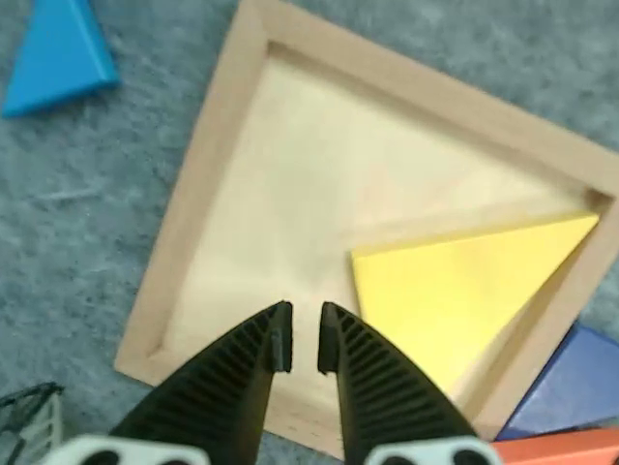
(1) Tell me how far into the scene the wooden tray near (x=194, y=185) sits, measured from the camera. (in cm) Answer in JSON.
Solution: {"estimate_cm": 12.6}
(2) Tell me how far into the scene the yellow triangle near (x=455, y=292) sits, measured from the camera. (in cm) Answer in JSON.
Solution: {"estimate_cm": 12.6}
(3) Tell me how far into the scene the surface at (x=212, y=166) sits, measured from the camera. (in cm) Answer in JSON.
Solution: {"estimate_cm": 12.5}
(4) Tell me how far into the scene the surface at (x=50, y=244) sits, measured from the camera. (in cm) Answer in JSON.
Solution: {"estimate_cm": 13.9}
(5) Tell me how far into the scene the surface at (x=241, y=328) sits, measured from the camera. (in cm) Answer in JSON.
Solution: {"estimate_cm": 10.5}
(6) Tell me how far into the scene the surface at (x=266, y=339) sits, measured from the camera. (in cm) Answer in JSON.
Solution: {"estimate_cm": 10.4}
